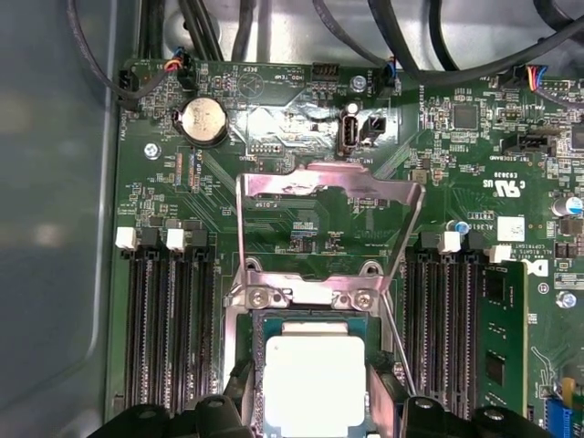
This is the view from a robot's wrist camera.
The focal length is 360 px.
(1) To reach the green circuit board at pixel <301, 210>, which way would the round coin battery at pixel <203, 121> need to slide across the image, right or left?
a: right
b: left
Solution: a
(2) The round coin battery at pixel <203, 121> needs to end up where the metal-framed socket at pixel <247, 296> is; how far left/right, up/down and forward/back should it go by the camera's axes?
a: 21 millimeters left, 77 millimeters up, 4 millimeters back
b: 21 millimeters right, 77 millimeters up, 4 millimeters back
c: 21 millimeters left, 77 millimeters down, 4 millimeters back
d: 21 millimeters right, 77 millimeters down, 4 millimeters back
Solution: d
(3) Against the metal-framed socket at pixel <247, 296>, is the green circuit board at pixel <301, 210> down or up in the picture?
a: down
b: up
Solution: b
